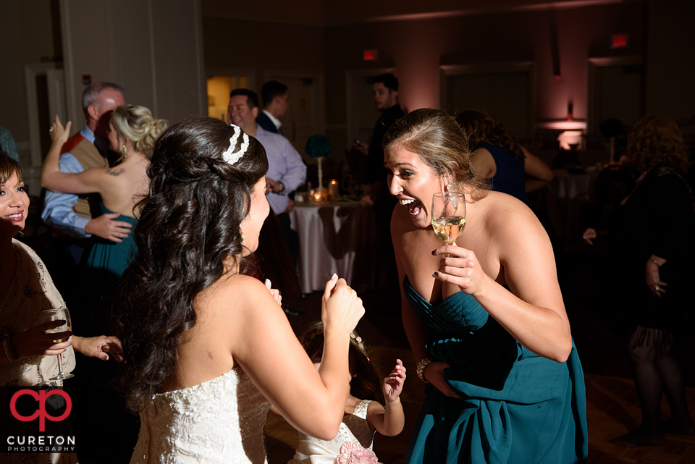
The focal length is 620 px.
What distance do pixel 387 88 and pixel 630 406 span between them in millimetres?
3005

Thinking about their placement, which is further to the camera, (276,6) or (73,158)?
(276,6)

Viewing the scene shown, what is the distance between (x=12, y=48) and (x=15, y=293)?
8.88 m

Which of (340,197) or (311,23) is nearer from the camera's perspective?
(340,197)

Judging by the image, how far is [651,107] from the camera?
11.1 metres

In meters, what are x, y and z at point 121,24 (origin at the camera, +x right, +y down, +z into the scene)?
(-2.33, -2.14, 6.39)

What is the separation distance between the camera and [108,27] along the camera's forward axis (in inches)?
248

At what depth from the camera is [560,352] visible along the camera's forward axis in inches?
55.7

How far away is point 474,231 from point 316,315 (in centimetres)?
359

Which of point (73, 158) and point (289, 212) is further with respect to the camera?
point (289, 212)

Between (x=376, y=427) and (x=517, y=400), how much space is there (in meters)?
0.56

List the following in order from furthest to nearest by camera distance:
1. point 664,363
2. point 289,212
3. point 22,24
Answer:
point 22,24 → point 289,212 → point 664,363

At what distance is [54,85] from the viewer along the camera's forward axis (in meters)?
8.76

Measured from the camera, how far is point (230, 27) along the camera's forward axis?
11.9 metres

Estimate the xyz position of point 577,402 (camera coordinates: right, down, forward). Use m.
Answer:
(0.63, 0.47, 1.70)

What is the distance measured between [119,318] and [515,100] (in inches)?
489

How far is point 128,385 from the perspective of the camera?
1.32 meters

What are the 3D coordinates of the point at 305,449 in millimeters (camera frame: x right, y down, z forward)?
(-137, 713, 2031)

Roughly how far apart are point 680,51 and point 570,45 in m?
1.92

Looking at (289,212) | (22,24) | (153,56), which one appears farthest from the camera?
(22,24)

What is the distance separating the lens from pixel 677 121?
10.7 metres

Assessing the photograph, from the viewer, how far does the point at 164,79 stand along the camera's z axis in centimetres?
682

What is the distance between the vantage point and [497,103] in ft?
42.3
